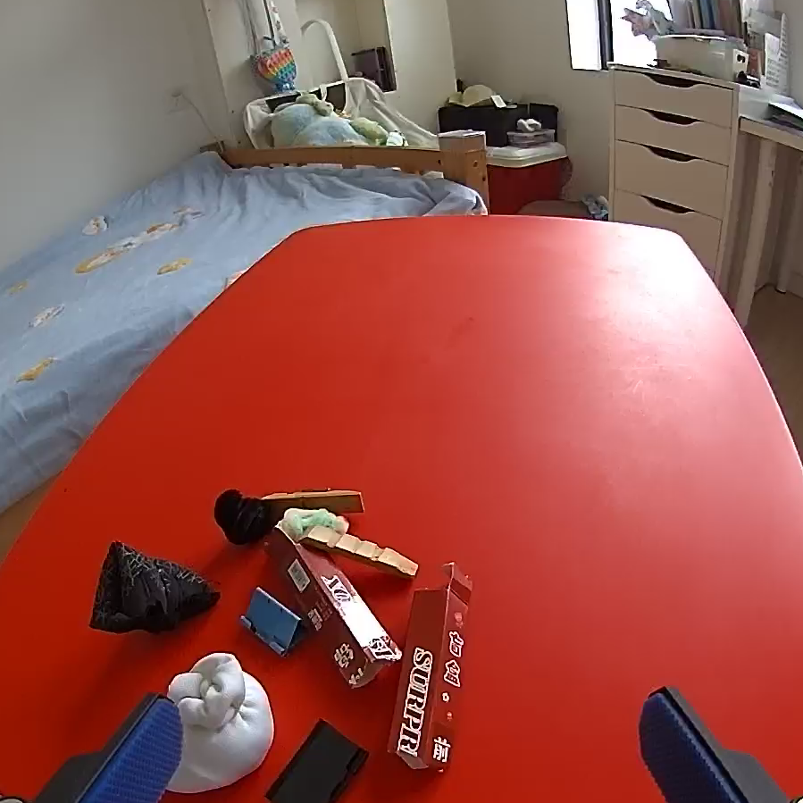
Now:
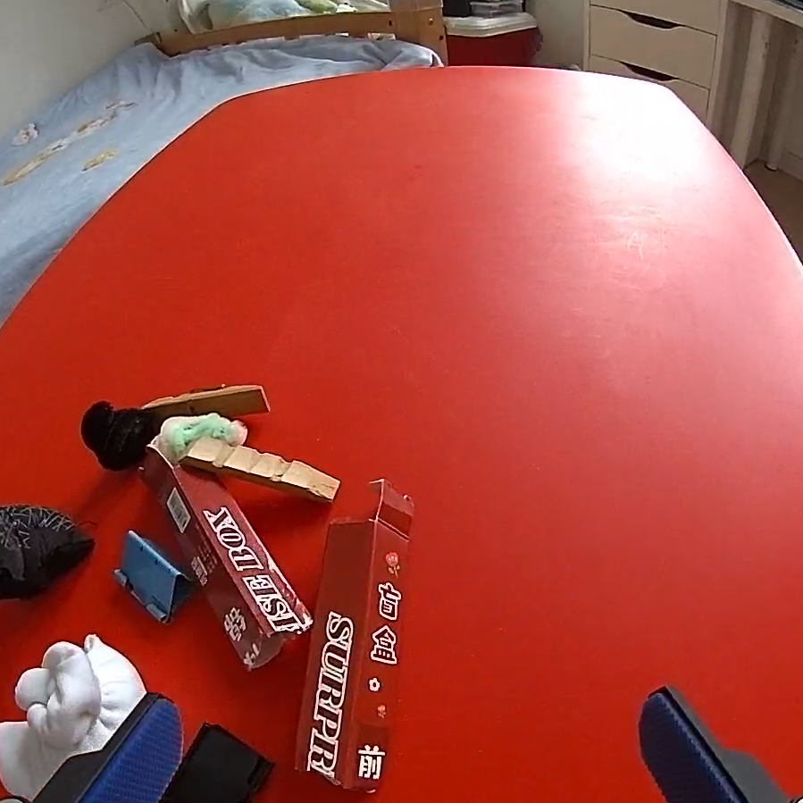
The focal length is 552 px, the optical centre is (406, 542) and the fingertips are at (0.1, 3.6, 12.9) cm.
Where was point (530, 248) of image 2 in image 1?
[559, 394]
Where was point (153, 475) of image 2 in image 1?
[275, 549]
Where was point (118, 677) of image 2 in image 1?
[255, 684]
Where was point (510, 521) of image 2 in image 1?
[541, 594]
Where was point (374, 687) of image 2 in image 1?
[446, 699]
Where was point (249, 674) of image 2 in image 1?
[352, 691]
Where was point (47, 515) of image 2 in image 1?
[182, 570]
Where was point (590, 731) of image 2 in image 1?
[602, 736]
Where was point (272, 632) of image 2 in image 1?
[374, 660]
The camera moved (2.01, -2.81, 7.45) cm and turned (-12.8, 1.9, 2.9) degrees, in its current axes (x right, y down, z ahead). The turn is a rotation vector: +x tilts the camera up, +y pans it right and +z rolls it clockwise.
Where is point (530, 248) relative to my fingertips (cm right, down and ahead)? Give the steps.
Same point in image 1: (559, 394)
Lens distortion: too large to triangulate
Depth by eye ~ 24.9 cm
Right of the camera ~ 6.3 cm
Down from the camera ~ -15.0 cm
From the fingertips = (right, down, depth) - fingertips = (6.3, -15.0, 24.9) - (0.1, 3.6, 12.9) = (6.2, -18.6, 12.0) cm
Between the fingers? no
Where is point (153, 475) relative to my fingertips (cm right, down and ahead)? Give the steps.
Same point in image 1: (275, 549)
Lens distortion: too large to triangulate
Depth by eye ~ 19.2 cm
Right of the camera ~ -9.6 cm
Down from the camera ~ -2.5 cm
From the fingertips = (right, down, depth) - fingertips = (-9.6, -2.5, 19.2) - (0.1, 3.6, 12.9) = (-9.7, -6.1, 6.3) cm
Between the fingers? no
